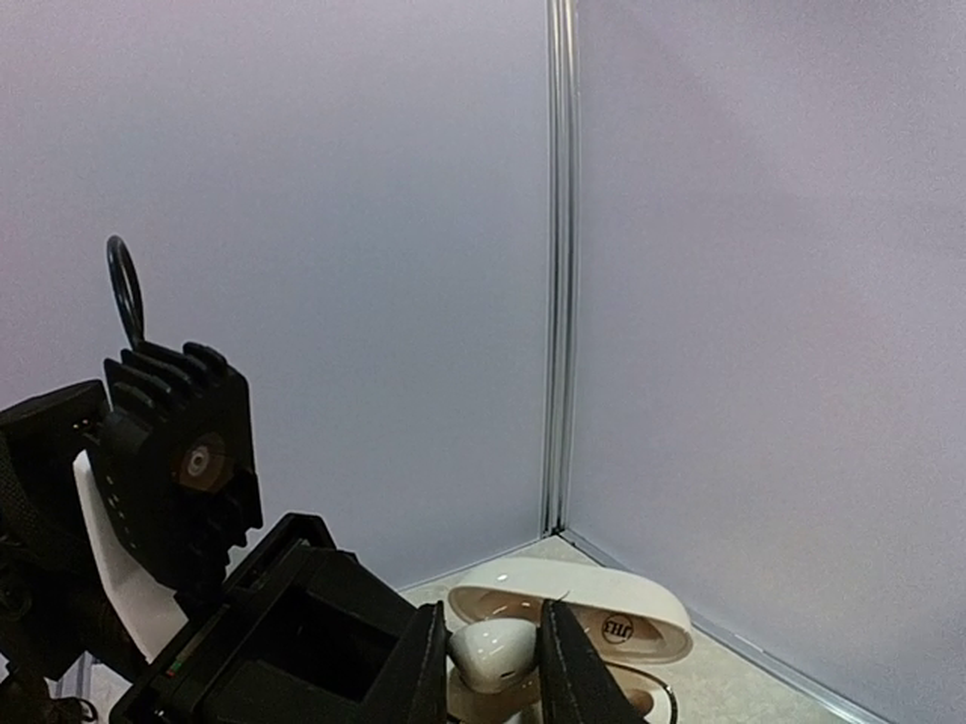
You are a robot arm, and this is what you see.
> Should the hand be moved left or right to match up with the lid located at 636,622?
Right
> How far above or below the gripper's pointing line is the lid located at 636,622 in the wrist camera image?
0.3 inches down
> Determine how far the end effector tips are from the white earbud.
About 0.2 inches
